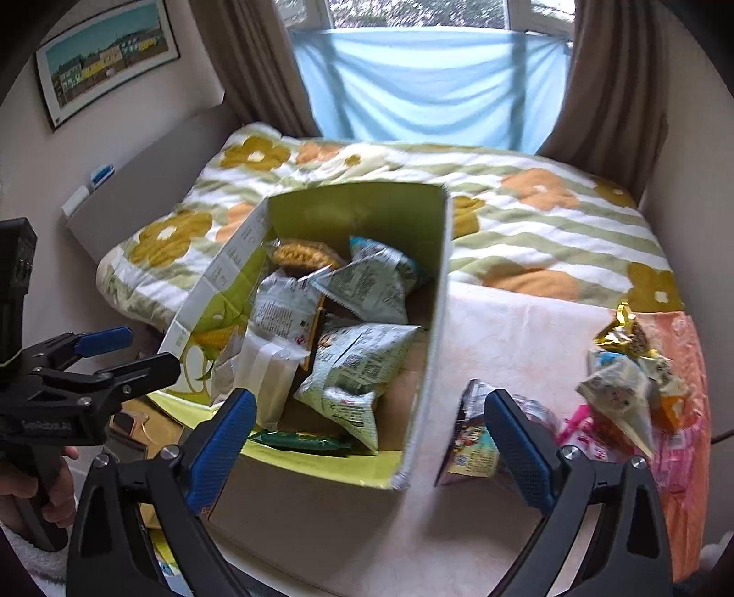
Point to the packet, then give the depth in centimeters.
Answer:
[473,441], 20.3 centimeters

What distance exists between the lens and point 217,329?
30.0 centimetres

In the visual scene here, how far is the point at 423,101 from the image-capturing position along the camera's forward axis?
1.085 metres

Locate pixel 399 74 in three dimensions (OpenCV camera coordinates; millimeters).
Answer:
(156, -1158, 994)

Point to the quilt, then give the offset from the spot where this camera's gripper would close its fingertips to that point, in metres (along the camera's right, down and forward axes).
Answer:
[528,216], offset (0.475, -0.323, 0.571)

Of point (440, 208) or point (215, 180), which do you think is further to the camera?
point (215, 180)

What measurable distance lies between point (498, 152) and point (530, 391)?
3.338 feet

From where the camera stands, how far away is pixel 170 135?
861 millimetres

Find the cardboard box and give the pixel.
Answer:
[415,349]

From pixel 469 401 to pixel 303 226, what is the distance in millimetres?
306

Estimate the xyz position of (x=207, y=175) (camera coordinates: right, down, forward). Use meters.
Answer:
(-0.662, -0.569, 0.926)

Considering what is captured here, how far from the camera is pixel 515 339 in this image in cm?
30.7

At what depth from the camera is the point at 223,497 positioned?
0.798ft

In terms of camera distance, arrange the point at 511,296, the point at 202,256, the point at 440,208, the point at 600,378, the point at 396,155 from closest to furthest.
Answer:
the point at 600,378 < the point at 440,208 < the point at 511,296 < the point at 202,256 < the point at 396,155

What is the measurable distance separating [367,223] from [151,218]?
1.047 metres

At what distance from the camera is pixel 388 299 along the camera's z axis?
28.0 cm

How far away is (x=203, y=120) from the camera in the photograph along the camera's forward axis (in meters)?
0.985

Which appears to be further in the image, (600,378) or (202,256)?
(202,256)

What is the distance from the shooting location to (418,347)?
1.015ft

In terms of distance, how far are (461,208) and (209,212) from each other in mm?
825
